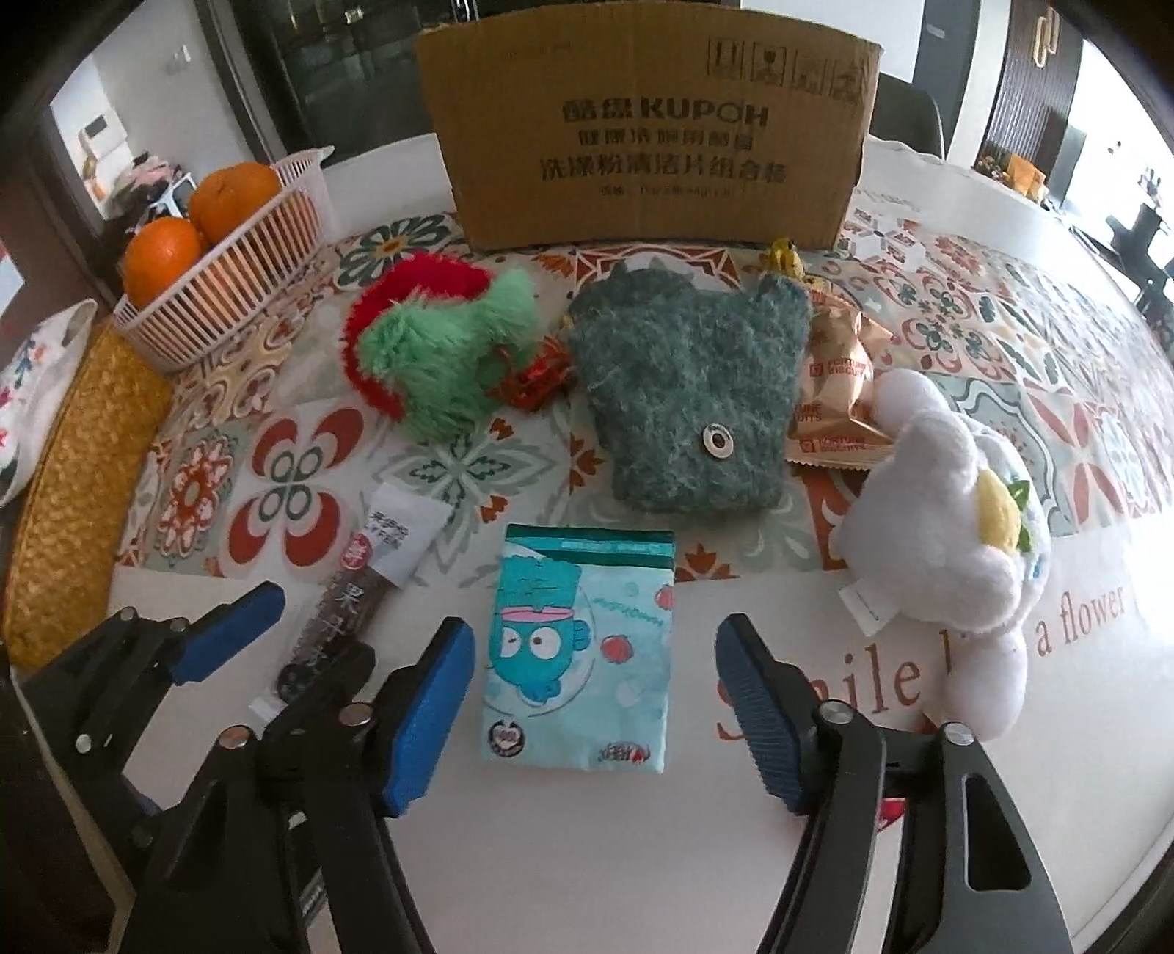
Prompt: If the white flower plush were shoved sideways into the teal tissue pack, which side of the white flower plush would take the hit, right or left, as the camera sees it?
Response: left

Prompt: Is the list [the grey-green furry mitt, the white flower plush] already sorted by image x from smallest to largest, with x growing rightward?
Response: yes

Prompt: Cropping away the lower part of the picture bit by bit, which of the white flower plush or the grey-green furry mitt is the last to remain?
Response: the grey-green furry mitt

